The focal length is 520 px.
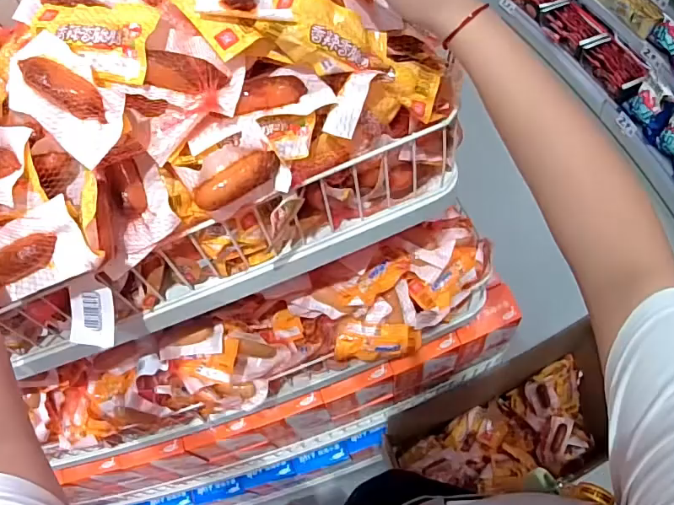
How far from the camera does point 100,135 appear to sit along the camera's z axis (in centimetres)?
32.5

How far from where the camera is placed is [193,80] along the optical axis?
0.34 m

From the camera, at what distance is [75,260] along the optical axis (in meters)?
0.36

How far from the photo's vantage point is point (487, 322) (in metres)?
0.89

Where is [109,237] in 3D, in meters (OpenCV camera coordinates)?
(-0.174, -0.012, 0.373)

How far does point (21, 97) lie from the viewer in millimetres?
317

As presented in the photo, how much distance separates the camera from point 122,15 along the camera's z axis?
328mm

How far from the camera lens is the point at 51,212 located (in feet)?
1.15

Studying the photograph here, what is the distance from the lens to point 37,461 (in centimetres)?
29.2

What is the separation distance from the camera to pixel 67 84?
308 millimetres

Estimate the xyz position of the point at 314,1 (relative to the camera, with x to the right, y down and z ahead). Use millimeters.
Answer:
(-8, -185, 356)
